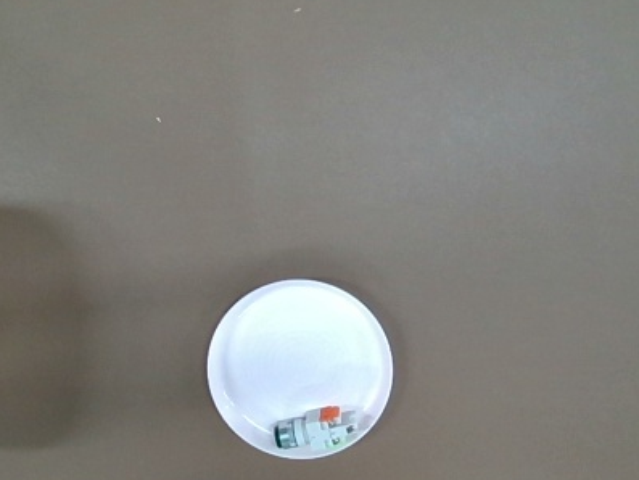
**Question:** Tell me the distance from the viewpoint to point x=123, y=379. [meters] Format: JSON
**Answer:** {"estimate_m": 0.640}

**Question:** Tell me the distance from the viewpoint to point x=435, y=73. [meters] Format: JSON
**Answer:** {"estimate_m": 0.598}

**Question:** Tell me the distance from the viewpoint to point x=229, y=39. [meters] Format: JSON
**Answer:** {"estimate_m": 0.607}

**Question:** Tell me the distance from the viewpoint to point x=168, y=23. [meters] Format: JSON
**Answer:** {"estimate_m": 0.610}

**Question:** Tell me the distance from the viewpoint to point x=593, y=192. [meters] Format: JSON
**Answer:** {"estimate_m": 0.598}

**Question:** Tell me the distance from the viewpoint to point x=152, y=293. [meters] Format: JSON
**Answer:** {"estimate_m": 0.631}

